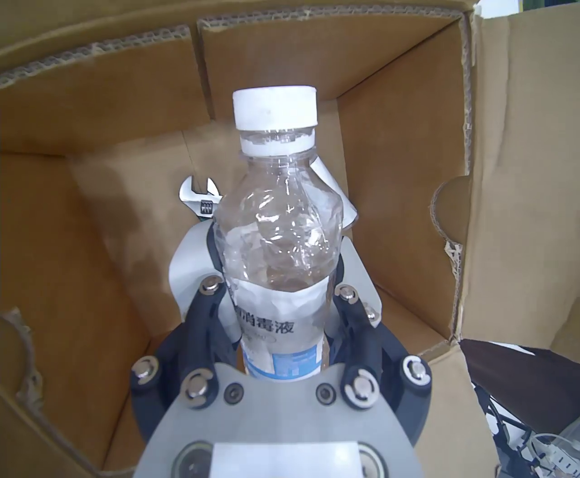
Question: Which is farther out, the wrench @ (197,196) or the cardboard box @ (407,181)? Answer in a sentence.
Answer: Between the wrench @ (197,196) and the cardboard box @ (407,181), the object deeper in the scene is the wrench.

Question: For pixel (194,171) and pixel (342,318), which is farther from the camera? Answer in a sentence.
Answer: Ranking pixel (194,171) and pixel (342,318) by depth, the farther comes out as pixel (194,171).

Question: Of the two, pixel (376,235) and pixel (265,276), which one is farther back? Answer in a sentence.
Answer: Comparing pixel (376,235) with pixel (265,276), the object at greater depth is pixel (376,235).

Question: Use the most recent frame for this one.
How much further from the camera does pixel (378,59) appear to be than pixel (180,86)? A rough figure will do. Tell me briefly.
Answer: The extra depth of pixel (378,59) over pixel (180,86) is 1in.

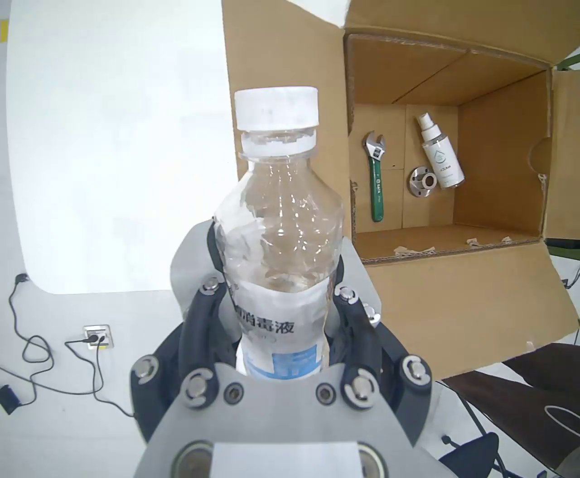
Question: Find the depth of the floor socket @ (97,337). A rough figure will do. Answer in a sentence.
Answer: The range from the camera to the floor socket @ (97,337) is 37in.

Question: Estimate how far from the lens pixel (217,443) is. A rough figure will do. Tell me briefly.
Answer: The scene depth at pixel (217,443) is 2in.

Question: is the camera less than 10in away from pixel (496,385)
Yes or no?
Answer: No

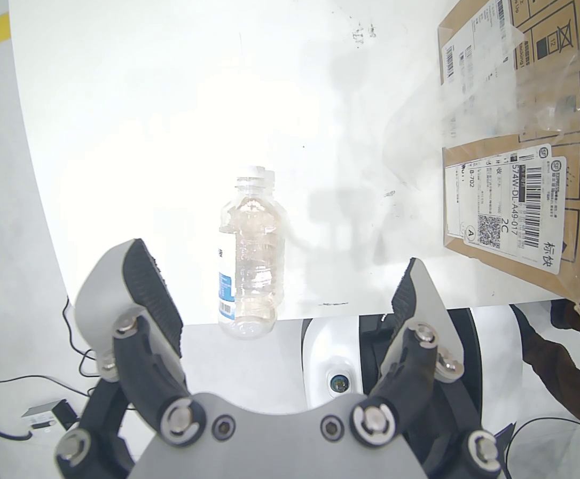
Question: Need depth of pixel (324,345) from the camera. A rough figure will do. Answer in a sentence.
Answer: Judging by eye, pixel (324,345) is 25in from the camera.

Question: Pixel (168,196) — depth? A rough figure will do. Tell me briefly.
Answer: In this image, the depth of pixel (168,196) is roughly 12in.

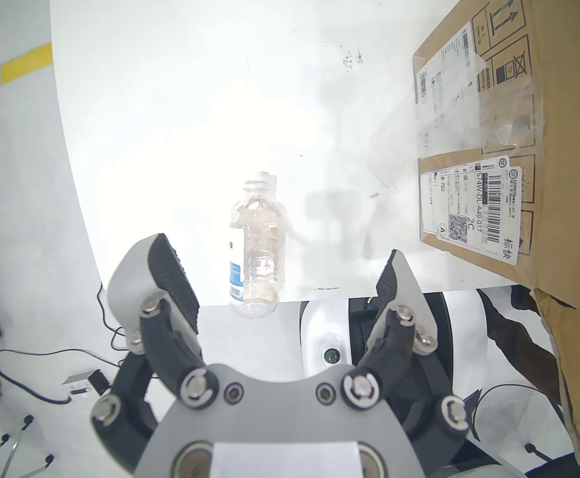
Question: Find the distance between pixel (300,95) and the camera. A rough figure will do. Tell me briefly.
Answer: The estimated depth of pixel (300,95) from the camera is 11in.

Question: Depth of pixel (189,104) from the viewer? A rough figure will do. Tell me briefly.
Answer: The range from the camera to pixel (189,104) is 11in.

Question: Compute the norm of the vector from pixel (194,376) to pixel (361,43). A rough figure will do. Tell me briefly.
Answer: Pixel (361,43) lies at a distance from pixel (194,376) of about 14in.

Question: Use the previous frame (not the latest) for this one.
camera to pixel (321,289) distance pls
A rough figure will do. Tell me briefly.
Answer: The estimated depth of pixel (321,289) from the camera is 12in.

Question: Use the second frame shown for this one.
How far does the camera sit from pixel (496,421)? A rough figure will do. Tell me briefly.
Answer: The range from the camera to pixel (496,421) is 25in.

